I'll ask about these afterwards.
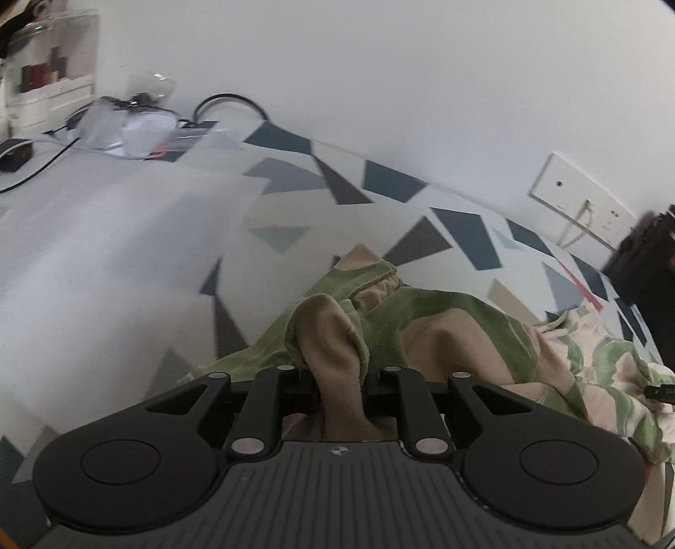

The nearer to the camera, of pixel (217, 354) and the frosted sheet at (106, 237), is pixel (217, 354).
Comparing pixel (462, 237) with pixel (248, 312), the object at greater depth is pixel (462, 237).
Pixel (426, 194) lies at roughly 45.0 centimetres from the camera.
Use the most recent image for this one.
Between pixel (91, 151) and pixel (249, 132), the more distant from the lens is pixel (249, 132).
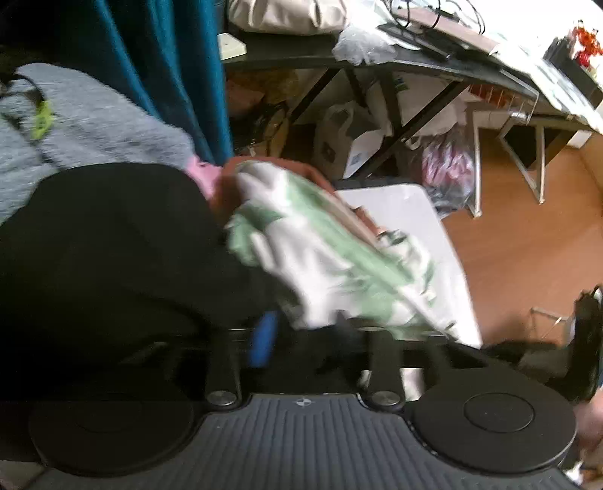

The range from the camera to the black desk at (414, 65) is 38.9 centimetres.
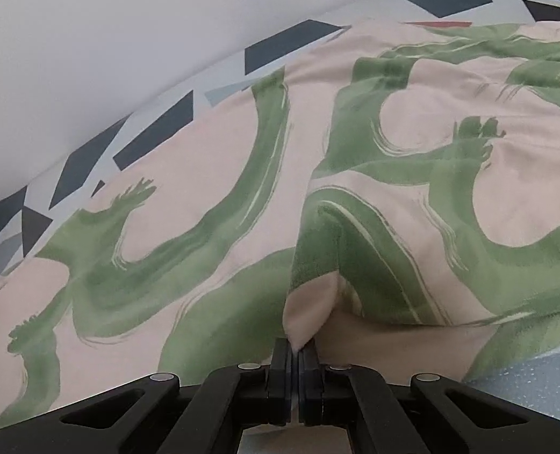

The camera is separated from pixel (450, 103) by 23.8 centimetres.
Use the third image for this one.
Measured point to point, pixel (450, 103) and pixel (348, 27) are 17.2 centimetres apart.
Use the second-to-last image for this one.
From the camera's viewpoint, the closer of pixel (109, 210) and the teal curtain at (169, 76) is pixel (109, 210).
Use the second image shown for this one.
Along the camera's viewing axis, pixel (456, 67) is 41.9 centimetres out.
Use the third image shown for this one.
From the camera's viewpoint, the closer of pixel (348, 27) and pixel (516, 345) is pixel (516, 345).
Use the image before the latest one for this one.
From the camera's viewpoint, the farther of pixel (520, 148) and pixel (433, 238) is pixel (520, 148).
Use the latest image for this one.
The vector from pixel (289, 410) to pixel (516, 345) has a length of 10.2 centimetres.
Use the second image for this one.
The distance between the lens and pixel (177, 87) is 28.4 centimetres.
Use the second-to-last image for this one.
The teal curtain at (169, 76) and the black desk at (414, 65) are 39.8 centimetres apart.
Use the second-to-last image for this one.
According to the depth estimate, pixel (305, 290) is 18.8 centimetres from the camera.
